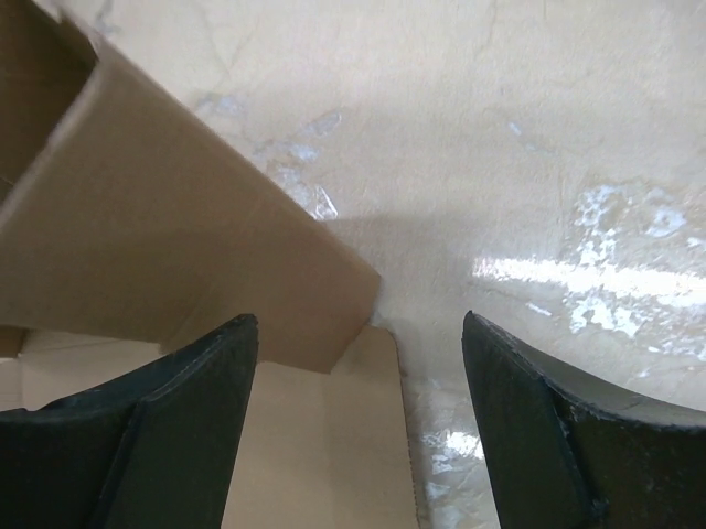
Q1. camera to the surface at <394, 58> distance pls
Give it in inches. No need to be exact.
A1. ~10 in

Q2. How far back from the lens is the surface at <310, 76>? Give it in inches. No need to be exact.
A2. ~11 in

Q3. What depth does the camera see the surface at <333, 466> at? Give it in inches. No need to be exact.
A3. ~10 in

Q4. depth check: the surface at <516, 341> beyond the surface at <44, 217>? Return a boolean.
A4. True

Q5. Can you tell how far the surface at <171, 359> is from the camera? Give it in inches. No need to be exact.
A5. ~4 in

